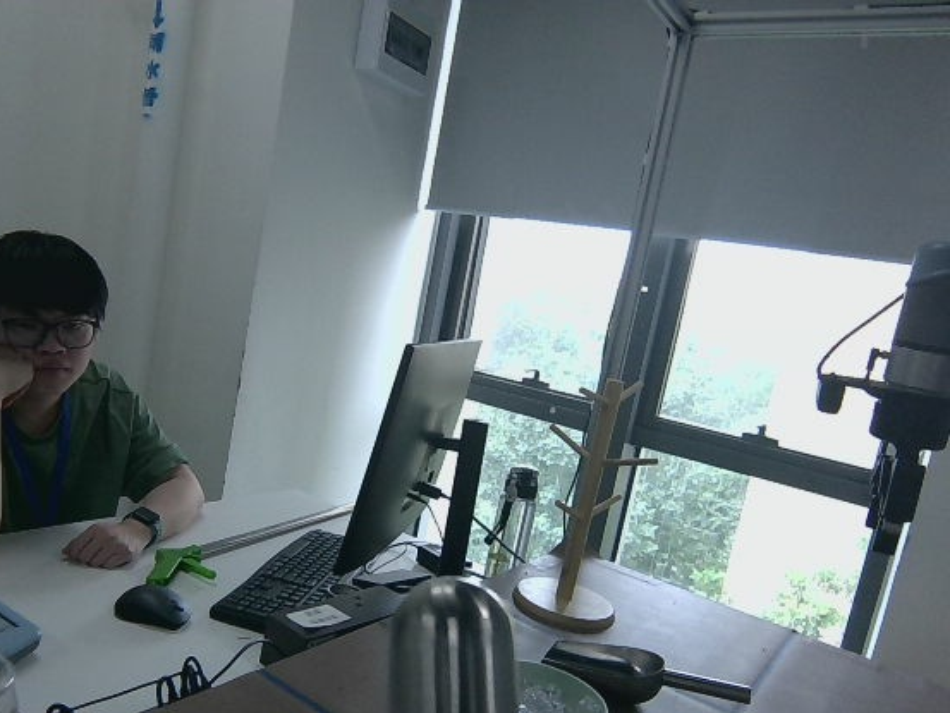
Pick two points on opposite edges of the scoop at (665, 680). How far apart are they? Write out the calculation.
Real size ≈ 22.6 cm
Edge pixels: (543, 660), (750, 695)
Size in the image = sqrt((750 - 543)^2 + (695 - 660)^2) = 210 px
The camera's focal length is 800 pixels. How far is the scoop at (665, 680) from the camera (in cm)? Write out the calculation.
Distance = focal length * real size / size in the image = 800 * 22.6 / 210 = 86.1 cm
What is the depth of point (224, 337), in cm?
234.9
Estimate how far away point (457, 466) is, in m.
1.255
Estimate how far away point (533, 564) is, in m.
1.346
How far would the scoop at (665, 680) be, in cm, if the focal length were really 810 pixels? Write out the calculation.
Distance = focal length * real size / size in the image = 810 * 22.6 / 210 = 87.2 cm
